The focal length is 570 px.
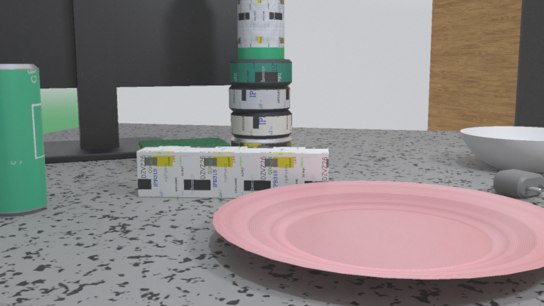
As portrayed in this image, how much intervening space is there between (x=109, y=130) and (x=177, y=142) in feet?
0.509

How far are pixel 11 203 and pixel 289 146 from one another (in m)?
0.376

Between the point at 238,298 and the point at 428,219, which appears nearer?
the point at 238,298

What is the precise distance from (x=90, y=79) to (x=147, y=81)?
9.2 centimetres

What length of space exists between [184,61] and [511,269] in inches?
26.91

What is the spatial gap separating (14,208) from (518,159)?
55.1 centimetres

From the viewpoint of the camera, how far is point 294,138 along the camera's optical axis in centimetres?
103.5

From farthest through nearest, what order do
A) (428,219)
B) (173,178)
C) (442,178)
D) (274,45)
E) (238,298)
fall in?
(274,45) → (442,178) → (173,178) → (428,219) → (238,298)

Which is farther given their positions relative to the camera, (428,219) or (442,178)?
(442,178)

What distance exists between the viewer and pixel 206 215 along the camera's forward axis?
0.509 metres

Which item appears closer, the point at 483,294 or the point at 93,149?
the point at 483,294

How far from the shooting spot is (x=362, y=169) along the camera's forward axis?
0.732 meters

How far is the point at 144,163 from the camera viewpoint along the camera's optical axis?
57.3 cm

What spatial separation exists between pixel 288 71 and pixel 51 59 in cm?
35.4

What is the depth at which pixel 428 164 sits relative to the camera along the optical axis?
29.97 inches

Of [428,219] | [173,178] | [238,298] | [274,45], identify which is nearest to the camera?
[238,298]

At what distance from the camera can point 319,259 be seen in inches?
14.62

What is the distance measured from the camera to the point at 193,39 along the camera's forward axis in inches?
35.84

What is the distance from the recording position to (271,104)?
75.2 centimetres

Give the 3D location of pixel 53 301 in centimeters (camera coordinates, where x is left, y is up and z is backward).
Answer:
(12.4, -8.4, -32.4)

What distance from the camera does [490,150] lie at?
69.3 centimetres

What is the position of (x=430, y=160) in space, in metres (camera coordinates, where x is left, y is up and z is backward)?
(-0.221, -0.011, -0.795)

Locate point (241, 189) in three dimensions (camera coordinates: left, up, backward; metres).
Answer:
(0.031, -0.036, -0.569)
